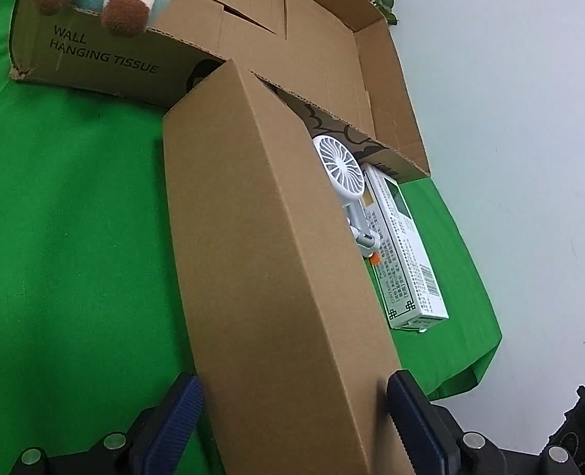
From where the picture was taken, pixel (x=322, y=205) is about 6 inches away.
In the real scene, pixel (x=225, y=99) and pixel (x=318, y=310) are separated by 5 inches, point to point.
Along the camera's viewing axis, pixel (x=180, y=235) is 6 inches out.
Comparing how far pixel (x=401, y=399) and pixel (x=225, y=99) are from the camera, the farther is pixel (x=225, y=99).
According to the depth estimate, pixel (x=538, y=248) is 23 inches from the camera.
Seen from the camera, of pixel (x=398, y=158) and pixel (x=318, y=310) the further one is pixel (x=398, y=158).
